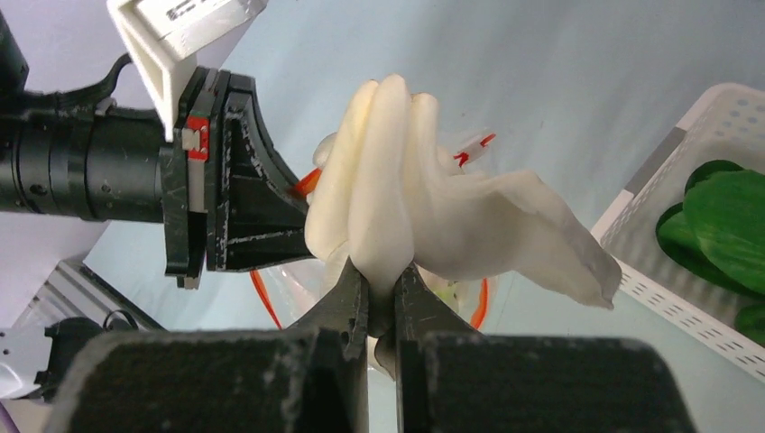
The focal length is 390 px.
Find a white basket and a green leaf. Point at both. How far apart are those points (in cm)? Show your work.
White basket: pixel (718, 133), depth ~ 40.0 cm
Green leaf: pixel (723, 207), depth ~ 32.8 cm
Difference in the image plane ~ 9.8 cm
Depth difference = 40.0 - 32.8 = 7.2 cm
Total distance = sqrt(difference in the image plane**2 + depth difference**2) = sqrt(9.8**2 + 7.2**2) = 12.2 cm
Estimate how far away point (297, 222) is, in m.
0.23
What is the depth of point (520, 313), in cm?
41.2
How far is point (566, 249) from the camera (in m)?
0.14
